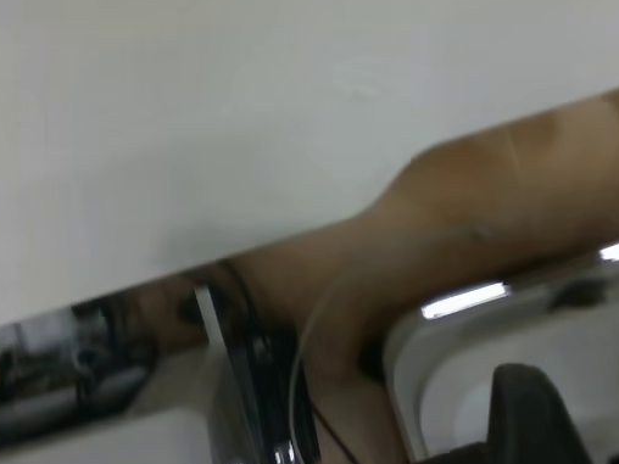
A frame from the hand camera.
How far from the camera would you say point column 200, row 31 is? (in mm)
Approx. 406 mm

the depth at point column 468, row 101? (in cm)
Approx. 41.9 cm

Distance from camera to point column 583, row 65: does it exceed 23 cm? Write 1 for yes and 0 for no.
1

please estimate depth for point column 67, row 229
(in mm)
Approx. 404 mm

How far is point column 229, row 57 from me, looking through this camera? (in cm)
Approx. 40.8 cm

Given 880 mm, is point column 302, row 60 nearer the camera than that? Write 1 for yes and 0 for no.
1

